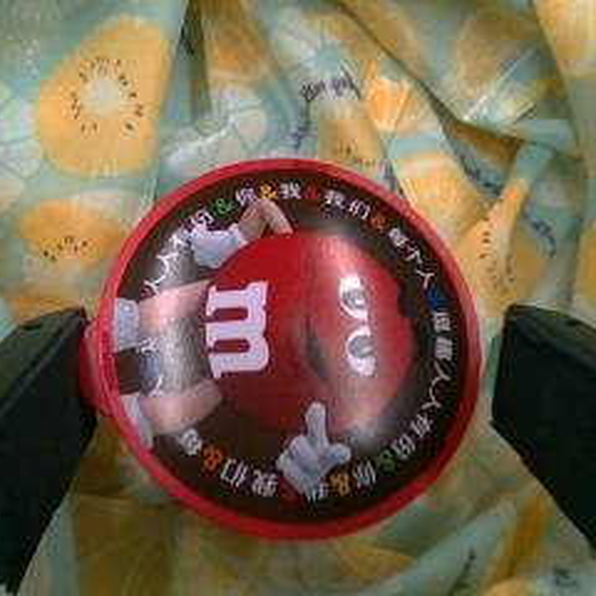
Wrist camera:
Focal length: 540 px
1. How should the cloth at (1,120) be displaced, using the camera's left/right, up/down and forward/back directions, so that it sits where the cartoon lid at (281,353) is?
Right by 7.7 centimeters; down by 6.2 centimeters; back by 6.4 centimeters.
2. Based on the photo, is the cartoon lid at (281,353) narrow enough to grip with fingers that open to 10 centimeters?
Yes.
